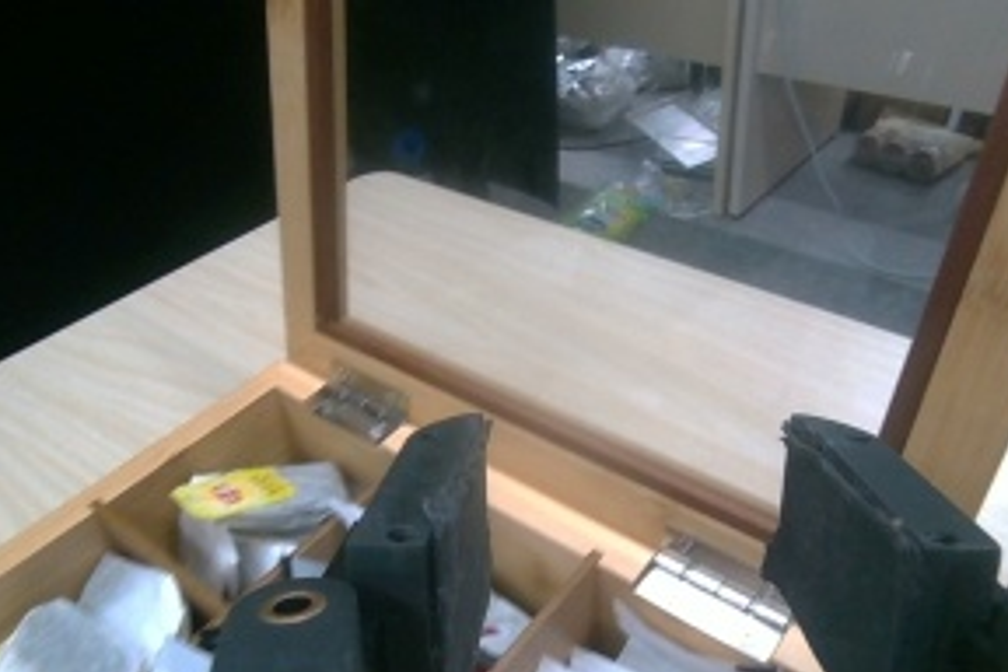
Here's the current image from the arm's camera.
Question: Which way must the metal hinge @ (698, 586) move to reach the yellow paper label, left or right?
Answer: Left.

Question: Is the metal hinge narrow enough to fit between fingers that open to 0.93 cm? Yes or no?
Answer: No.

